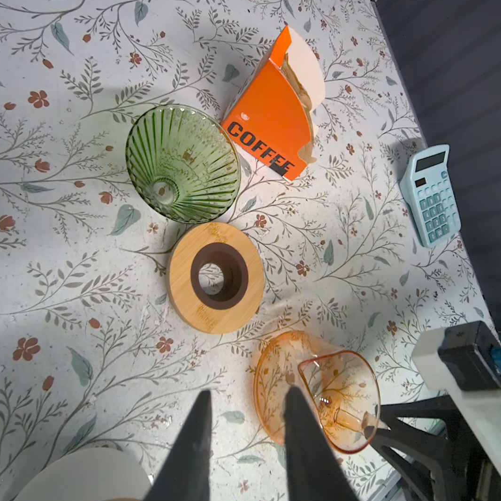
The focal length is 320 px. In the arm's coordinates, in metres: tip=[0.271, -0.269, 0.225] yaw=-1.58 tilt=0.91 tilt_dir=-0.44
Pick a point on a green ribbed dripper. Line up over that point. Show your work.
Green ribbed dripper: at (183, 163)
Where the gripper would land: (126, 368)
Error right in the image ≈ 0.026 m
Error up in the image ≈ 0.170 m
Image right, in the arm's axes = (cos(yaw), sin(yaw)) = (cos(-1.58), sin(-1.58)) = (-0.009, -1.000)
Image up, in the arm's axes = (-sin(yaw), cos(yaw)) = (1.000, -0.009)
Move = error right × image right + error up × image up = 0.026 × (-0.009, -1.000) + 0.170 × (1.000, -0.009) = (0.170, -0.028) m
Goal = tip + move = (0.271, -0.269) + (0.170, -0.028) = (0.441, -0.297) m
Distance to move = √(0.170² + (-0.028)²) = 0.172 m
Lined up before the move (within 0.02 m)? 0.172 ≥ 0.02, so no
